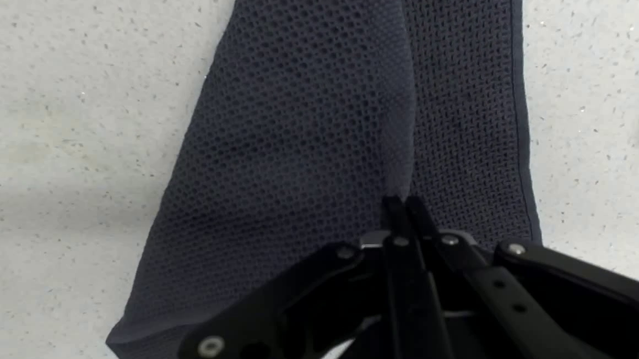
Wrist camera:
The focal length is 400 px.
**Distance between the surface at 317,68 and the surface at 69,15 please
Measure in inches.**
6.0 in

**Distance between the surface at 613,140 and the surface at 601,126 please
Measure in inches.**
0.5 in

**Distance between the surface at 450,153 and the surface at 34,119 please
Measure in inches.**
10.7 in

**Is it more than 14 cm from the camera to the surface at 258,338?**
no

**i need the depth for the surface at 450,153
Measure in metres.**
0.259 m

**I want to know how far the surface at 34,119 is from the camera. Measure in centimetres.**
26.7 cm

